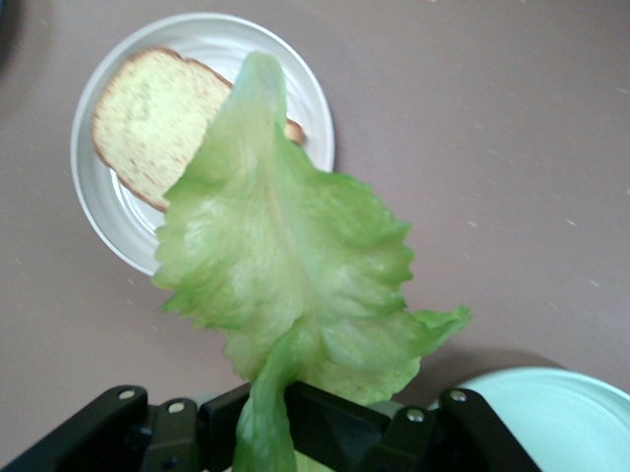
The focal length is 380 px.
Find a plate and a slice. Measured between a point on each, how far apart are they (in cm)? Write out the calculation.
Plate: pixel (220, 39), depth ≈ 28.4 cm
Slice: pixel (156, 107), depth ≈ 28.3 cm
Difference across the image ≈ 7.0 cm
Depth difference = 28.4 - 28.3 = 0.1 cm
Straight-line distance = √(difference across the image² + depth difference²) = √(7.0² + 0.1²) = 7.0 cm
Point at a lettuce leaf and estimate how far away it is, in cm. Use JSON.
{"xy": [283, 255], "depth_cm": 12.8}
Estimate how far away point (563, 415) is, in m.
0.265
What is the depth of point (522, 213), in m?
0.277
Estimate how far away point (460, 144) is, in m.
0.283
